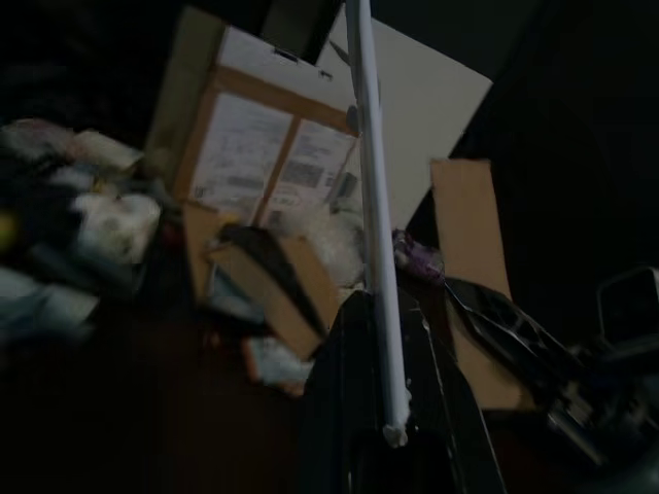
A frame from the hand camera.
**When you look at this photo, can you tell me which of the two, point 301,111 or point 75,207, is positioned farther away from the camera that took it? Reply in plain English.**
Seen from the camera, of point 301,111 and point 75,207 the further one is point 301,111.

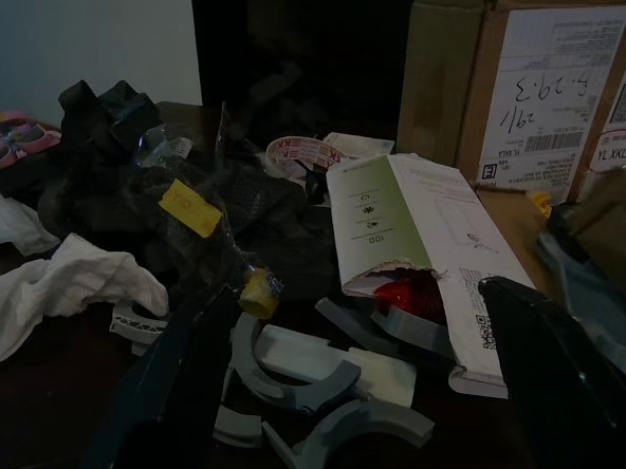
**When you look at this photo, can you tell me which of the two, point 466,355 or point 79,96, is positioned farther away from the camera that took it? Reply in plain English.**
Seen from the camera, of point 466,355 and point 79,96 the further one is point 79,96.

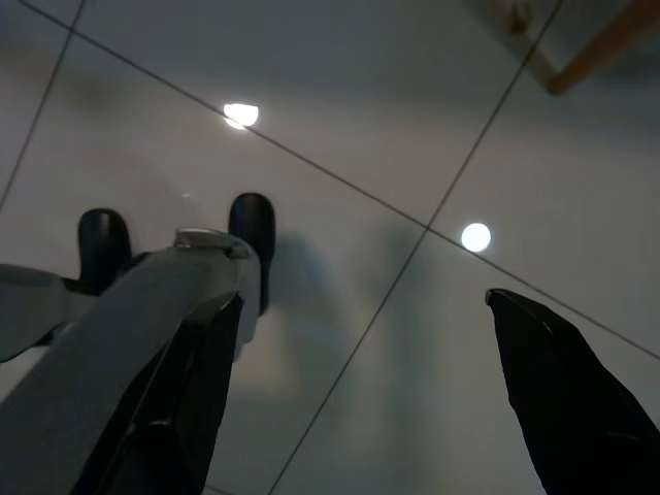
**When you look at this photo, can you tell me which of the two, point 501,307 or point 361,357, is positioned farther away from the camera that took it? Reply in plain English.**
Seen from the camera, of point 501,307 and point 361,357 the further one is point 361,357.

